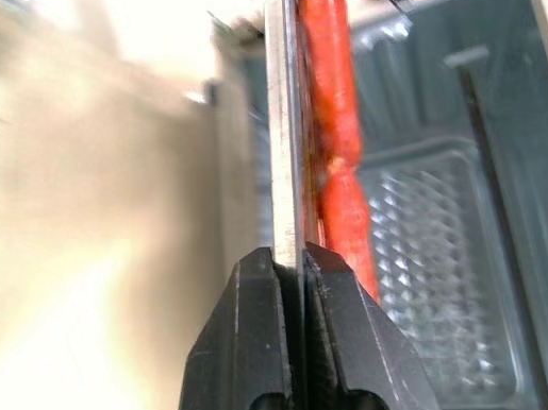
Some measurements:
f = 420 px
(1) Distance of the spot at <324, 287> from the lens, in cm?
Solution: Approximately 7.1 cm.
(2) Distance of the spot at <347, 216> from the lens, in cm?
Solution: Approximately 12.4 cm.
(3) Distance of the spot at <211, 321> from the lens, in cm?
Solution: Approximately 7.0 cm.
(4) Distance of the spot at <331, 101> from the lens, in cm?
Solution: Approximately 12.7 cm.
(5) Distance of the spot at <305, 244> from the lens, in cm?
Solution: Approximately 8.3 cm.
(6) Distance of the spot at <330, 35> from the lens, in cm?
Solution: Approximately 12.7 cm.
